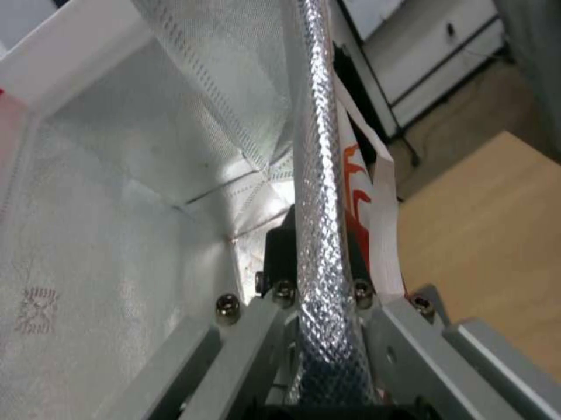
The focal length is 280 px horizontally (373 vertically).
What's the camera depth reading for the spot at (x=369, y=52)? In meters, please. Answer in a sentence. -> The range from the camera to the spot at (x=369, y=52) is 2.38 meters.
Quick sanity check: the spot at (x=444, y=105) more than 6 meters out from the camera? Write 1 for yes and 0 for no. -> 0
Report the depth value at the spot at (x=456, y=80). In meters, please. Answer in a sentence. -> The estimated depth of the spot at (x=456, y=80) from the camera is 2.38 meters.
I need to know if the spot at (x=532, y=212) is closer than 0.9 meters to the camera. Write 1 for yes and 0 for no. -> 1
Distance of the spot at (x=432, y=105) from the lens? In meters, please. Answer in a sentence. -> From the viewpoint of this photo, the spot at (x=432, y=105) is 2.49 meters away.
Estimate the real-world distance between the spot at (x=369, y=52) and the spot at (x=532, y=212). In meters, please. Answer in a sentence. -> The spot at (x=369, y=52) and the spot at (x=532, y=212) sit about 2.19 meters from each other.
